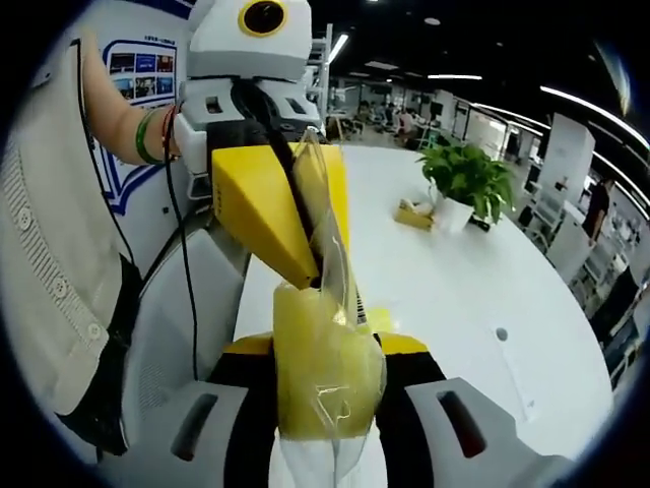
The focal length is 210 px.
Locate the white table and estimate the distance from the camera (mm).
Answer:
(488, 294), 454 mm

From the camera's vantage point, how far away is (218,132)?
0.065 metres

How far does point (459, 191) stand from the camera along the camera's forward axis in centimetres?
57.2

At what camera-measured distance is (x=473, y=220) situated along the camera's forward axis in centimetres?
73.9

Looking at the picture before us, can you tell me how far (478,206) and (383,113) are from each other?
5.513 meters

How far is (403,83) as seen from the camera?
174.47 inches

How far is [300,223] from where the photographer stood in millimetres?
59

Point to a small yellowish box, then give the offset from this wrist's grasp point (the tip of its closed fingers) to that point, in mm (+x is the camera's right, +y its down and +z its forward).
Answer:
[410, 215], offset (273, -141, 552)

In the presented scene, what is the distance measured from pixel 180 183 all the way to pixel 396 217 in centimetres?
213.8

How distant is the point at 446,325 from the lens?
39.0 centimetres

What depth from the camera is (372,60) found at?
3885mm

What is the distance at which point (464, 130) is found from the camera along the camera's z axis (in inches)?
173.35

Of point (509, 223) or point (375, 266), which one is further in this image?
point (509, 223)

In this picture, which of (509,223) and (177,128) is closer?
(177,128)

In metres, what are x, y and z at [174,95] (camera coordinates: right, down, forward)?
(-1.443, -1.381, 1.290)

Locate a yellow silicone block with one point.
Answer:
[322, 381]

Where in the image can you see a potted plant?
(468, 179)

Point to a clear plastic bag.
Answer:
(321, 219)

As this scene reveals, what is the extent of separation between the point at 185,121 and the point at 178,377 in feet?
1.268

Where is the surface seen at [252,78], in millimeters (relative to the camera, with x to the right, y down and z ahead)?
(-46, -100, 99)

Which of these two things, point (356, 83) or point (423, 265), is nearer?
point (423, 265)

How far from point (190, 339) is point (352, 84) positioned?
622.4 centimetres
